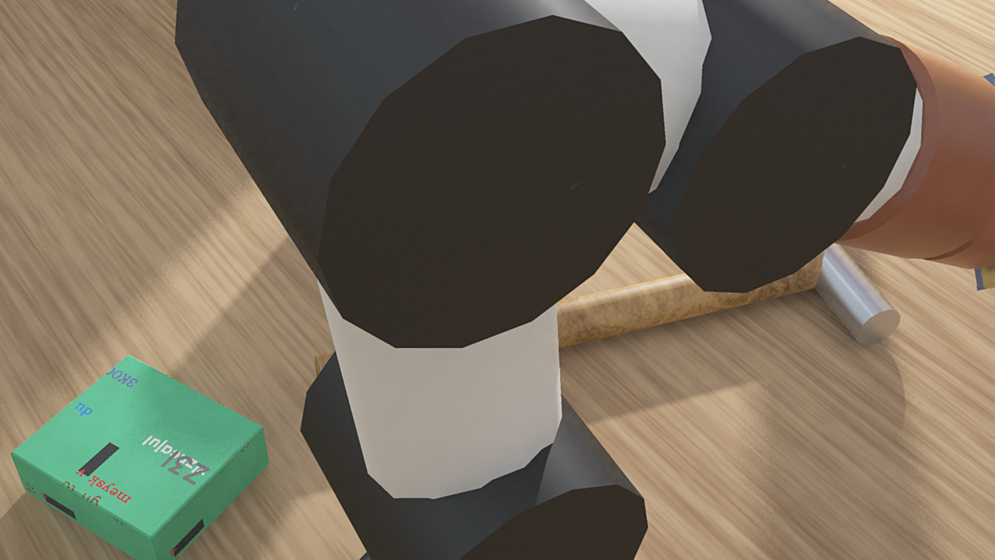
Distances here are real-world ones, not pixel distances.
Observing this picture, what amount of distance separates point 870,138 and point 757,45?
5.5cm

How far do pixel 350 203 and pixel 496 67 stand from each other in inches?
1.53

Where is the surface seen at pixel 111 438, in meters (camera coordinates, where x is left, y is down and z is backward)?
(0.179, 0.073, -0.528)

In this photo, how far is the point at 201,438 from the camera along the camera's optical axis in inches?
20.86

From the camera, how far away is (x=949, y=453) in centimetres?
57.7

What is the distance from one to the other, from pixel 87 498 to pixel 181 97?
361 mm

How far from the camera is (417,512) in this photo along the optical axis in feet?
1.133

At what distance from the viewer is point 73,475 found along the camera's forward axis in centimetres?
51.2

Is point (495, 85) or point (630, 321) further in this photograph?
point (630, 321)

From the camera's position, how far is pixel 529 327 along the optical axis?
306 millimetres

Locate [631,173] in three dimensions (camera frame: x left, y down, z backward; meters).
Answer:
(-0.031, -0.025, -0.261)

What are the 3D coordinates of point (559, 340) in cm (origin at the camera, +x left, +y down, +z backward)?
(-3.3, 3.2, -60.5)

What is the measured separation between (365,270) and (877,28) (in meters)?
0.753

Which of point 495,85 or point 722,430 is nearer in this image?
point 495,85

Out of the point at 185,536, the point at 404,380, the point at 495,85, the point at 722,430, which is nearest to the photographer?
the point at 495,85

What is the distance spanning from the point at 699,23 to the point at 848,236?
0.389 ft

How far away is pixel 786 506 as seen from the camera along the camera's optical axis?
549mm

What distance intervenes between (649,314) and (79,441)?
296 mm

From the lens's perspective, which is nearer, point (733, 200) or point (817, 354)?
point (733, 200)

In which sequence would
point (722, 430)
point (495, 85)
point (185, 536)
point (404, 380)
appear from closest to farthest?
point (495, 85)
point (404, 380)
point (185, 536)
point (722, 430)

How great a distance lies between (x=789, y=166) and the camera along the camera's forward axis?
0.317 m

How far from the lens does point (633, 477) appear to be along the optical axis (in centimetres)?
55.8

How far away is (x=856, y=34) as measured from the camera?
29.7 centimetres
